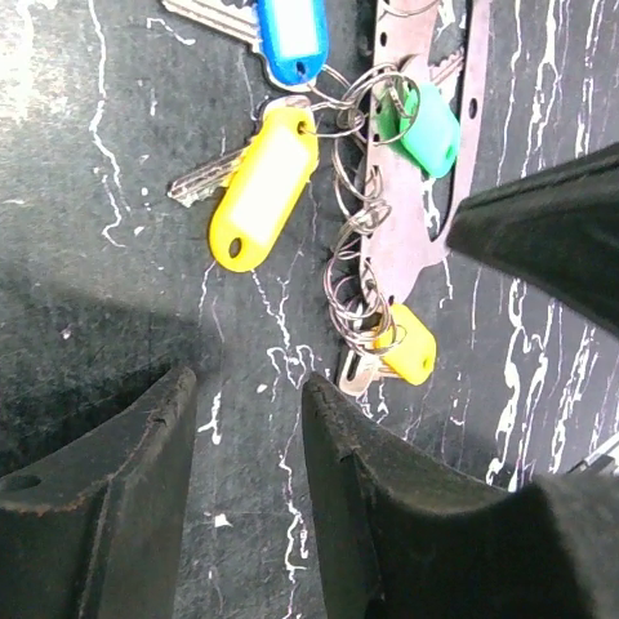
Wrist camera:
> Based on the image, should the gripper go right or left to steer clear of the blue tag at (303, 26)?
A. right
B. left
B.
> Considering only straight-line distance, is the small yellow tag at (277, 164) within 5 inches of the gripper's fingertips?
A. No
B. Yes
B.
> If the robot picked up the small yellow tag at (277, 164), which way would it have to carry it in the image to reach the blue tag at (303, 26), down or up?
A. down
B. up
B.
